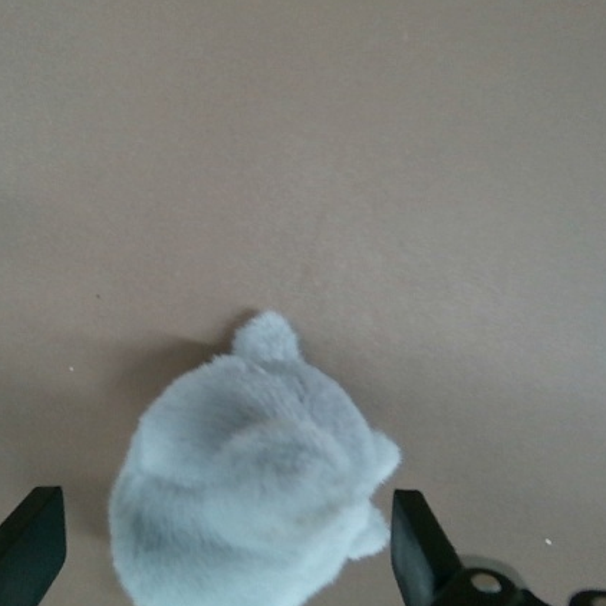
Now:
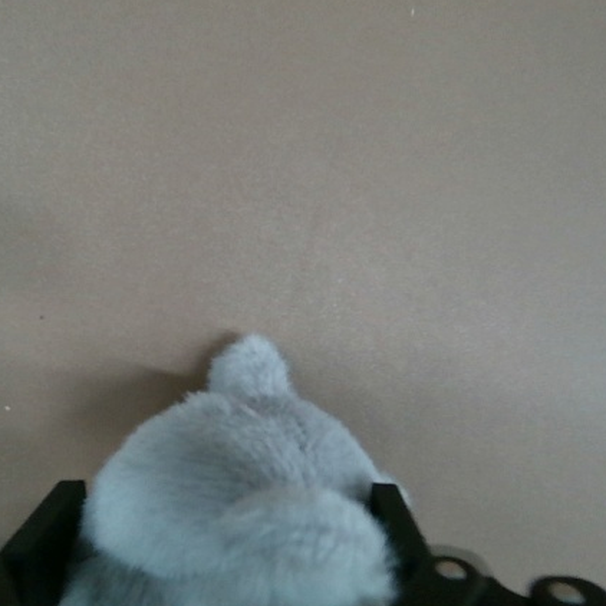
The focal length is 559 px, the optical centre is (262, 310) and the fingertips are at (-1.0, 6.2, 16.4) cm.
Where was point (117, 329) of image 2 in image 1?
[157, 306]
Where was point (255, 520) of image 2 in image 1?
[253, 441]
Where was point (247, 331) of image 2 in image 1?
[264, 308]
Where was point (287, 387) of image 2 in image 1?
[296, 354]
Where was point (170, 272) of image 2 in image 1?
[200, 259]
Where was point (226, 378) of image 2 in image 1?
[246, 345]
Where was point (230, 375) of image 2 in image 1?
[249, 343]
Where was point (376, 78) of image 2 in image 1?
[373, 94]
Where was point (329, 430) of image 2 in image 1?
[326, 388]
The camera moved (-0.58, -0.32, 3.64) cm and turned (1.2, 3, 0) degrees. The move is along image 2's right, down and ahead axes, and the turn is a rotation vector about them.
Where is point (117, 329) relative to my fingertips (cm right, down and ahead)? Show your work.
Match in image 1: (157, 306)
Lens distortion: small, but there's too little parallax to triangulate reliably
Depth by eye ≈ 16.7 cm
Right of the camera = (x - centre x) × depth / focal length = (117 - 262) × 16.7 / 559 = -4.3 cm
Down from the camera = (y - centre y) × depth / focal length = (329 - 310) × 16.7 / 559 = 0.6 cm
Offset = (right, down, depth) - fingertips = (-4.3, 0.6, 16.7) - (-1.0, 6.2, 16.4) = (-3.3, -5.6, 0.3) cm
Would closing now pinch that exact spot? no
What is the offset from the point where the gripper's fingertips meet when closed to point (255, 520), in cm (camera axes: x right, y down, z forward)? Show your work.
Match in image 1: (253, 441)
Lens distortion: small
Without the rotation = (253, 441) rotated by (-1.2, -3, 0) degrees = (224, 454)
Disparity in y = 454 - 520 = -66 px
Pixels from centre = 454 - 310 = 144 px
Depth = (focal length × move down - pixels from centre × move ahead) / disparity = (559 × (-0.32) - 144 × 3.64) / (-66) = (-178.88 - 524.16) / (-66) = -703.04 / (-66) = 10.7 cm
Right of the camera = (x - centre x) × depth / focal length = (255 - 262) × 10.7 / 559 = -0.1 cm
Down from the camera = (y - centre y) × depth / focal length = (520 - 310) × 10.7 / 559 = 4.0 cm
Offset = (right, down, depth) - fingertips = (-0.1, 4.0, 10.7) - (-1.0, 6.2, 16.4) = (0.9, -2.2, -5.7) cm
Would closing now pinch that exact spot? no
